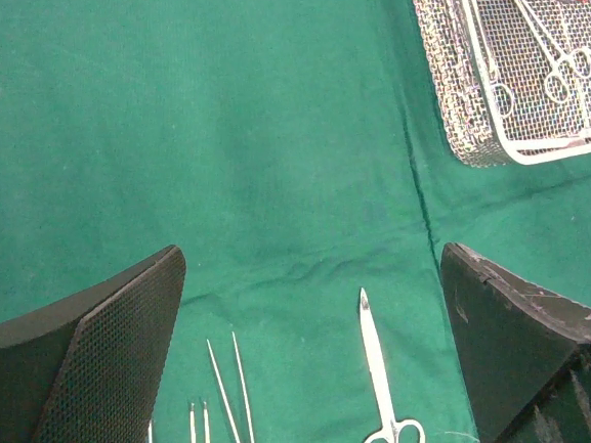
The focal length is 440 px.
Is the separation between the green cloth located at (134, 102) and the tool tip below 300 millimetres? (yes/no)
Yes

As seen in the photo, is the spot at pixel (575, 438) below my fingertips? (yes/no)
Yes

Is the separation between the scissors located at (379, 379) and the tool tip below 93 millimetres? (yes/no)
No

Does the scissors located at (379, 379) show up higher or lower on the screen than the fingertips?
Lower

